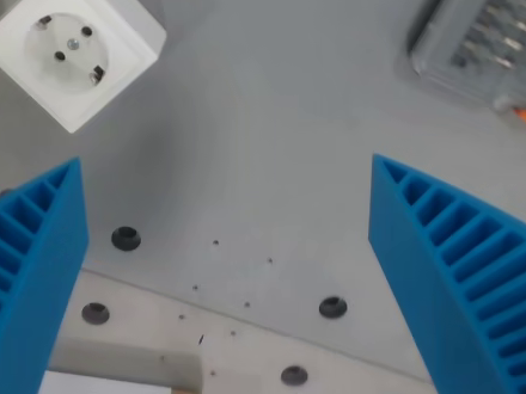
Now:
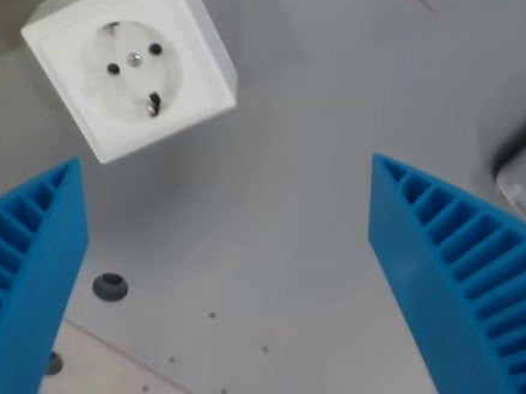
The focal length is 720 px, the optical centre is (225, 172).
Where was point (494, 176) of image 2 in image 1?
[409, 57]
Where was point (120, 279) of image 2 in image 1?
[133, 232]
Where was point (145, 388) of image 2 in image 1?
[181, 316]
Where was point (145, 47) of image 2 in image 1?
[78, 31]
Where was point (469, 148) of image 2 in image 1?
[382, 43]
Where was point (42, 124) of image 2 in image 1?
[29, 118]
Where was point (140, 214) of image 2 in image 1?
[129, 171]
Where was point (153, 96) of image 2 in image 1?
[96, 68]
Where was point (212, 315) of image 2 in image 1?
[215, 242]
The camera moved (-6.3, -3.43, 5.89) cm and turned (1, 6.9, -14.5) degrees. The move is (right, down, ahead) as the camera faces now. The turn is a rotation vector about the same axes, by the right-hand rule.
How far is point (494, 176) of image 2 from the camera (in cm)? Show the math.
Match in image 1: (409, 57)
Lens distortion: small
Without the rotation = (409, 57) rotated by (-1, -6.9, 14.5) degrees = (340, 110)
Shift in x = 340 - 494 = -154 px
Pixels from centre = 340 - 225 = 115 px
Depth = (focal length · move right - pixels from centre · move ahead) / shift = (720 · (-6.3) - 115 · 5.89) / (-154) = (-4536 - 677.35) / (-154) = -5213.35 / (-154) = 33.9 cm
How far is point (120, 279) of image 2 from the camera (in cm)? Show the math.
Match in image 1: (133, 232)
Lens distortion: small
Without the rotation = (133, 232) rotated by (-1, -6.9, 14.5) degrees = (30, 209)
Shift in x = 30 - 120 = -90 px
Pixels from centre = 30 - 225 = -195 px
Depth = (focal length · move right - pixels from centre · move ahead) / shift = (720 · (-6.3) - (-195) · 5.89) / (-90) = (-4536 - (-1148.55)) / (-90) = -3387.45 / (-90) = 37.6 cm
